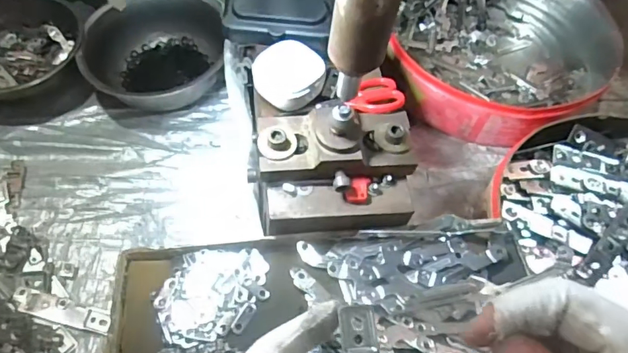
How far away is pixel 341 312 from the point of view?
269 mm

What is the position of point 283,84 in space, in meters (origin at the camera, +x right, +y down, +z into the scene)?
(-0.025, -0.074, 0.391)

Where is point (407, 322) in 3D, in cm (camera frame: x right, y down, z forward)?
(6.7, 10.6, 35.9)

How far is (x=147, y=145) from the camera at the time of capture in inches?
19.59

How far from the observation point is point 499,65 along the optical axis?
592 mm

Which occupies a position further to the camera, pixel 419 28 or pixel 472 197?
pixel 419 28

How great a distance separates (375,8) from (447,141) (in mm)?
312

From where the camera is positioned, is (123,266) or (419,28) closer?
(123,266)

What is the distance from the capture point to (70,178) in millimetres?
470

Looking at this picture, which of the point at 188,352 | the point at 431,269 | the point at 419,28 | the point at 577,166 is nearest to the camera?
the point at 188,352

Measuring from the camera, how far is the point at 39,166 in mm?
470

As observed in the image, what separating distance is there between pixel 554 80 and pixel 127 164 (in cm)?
49.1

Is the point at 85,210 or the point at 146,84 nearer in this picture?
the point at 85,210

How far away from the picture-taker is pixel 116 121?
51.2 centimetres

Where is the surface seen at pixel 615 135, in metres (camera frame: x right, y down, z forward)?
(0.296, -0.041, 0.507)

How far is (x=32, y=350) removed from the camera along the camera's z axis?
380 mm

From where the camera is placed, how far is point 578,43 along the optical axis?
1.991 feet

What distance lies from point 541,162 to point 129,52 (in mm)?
461

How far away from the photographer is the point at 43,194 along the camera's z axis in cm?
45.9

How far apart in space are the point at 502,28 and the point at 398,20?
0.128 m

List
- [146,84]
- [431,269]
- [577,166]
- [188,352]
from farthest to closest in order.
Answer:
[146,84], [577,166], [431,269], [188,352]

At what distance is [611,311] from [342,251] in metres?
0.204

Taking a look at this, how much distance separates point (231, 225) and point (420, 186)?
0.194m
